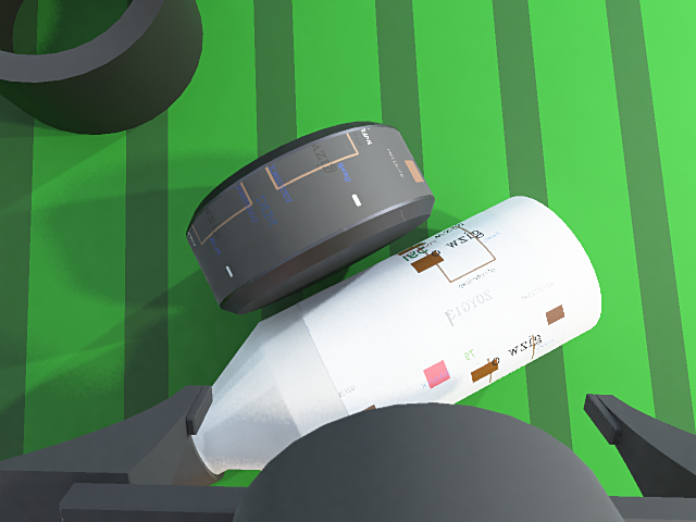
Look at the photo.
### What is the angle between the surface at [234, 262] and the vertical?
47°

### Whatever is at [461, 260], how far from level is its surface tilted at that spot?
34°

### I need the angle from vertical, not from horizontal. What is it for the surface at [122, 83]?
0°

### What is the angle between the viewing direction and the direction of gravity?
8°

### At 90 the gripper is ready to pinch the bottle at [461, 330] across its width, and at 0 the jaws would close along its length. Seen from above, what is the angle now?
28°

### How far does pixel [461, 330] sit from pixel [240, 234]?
0.077 metres

